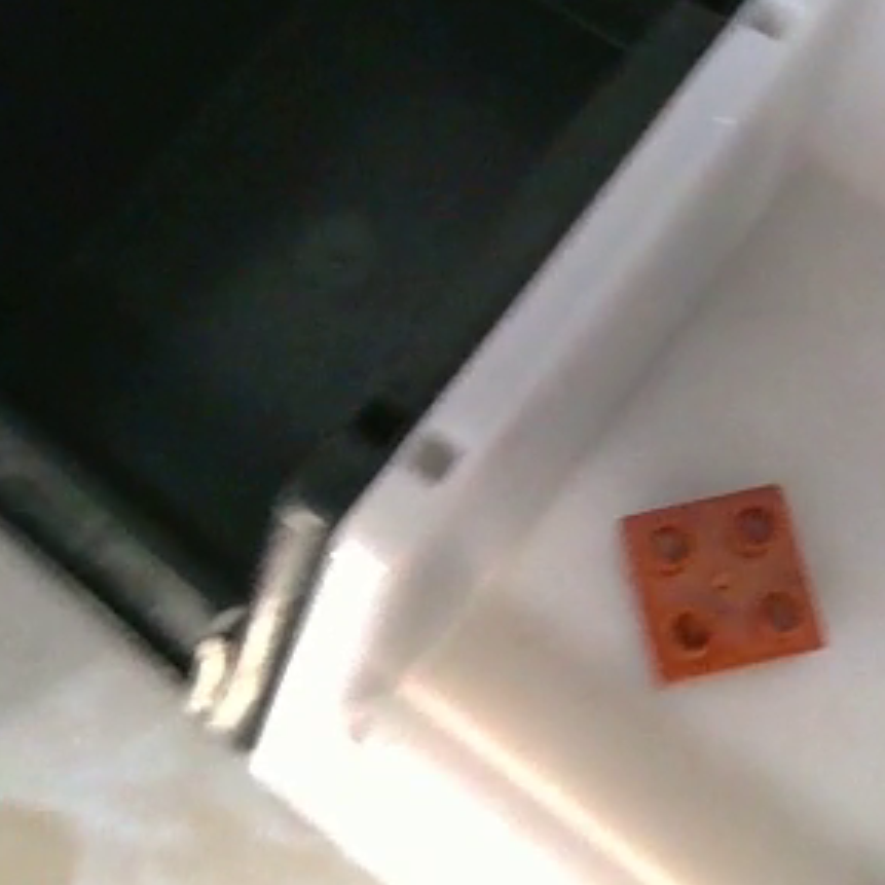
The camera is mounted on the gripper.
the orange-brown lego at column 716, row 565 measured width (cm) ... 3.1
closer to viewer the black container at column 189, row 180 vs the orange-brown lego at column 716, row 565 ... orange-brown lego
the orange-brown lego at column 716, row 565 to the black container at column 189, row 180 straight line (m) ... 0.147
